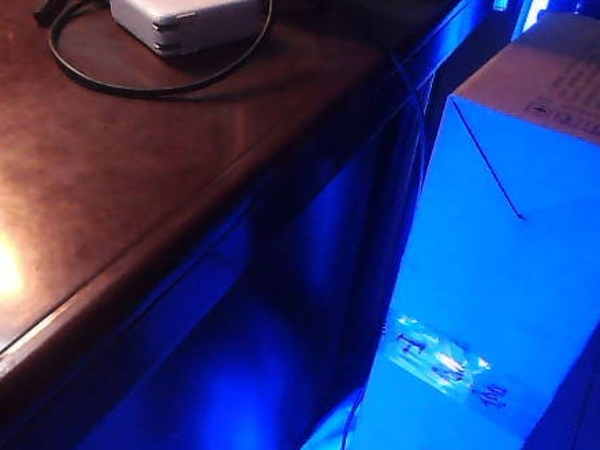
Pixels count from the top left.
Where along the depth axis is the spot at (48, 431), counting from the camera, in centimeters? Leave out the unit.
22.4
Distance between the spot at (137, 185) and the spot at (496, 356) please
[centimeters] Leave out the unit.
24.9
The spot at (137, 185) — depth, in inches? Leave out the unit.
11.9
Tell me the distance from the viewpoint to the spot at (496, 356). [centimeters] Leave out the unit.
39.9
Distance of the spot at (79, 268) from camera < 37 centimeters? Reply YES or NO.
YES
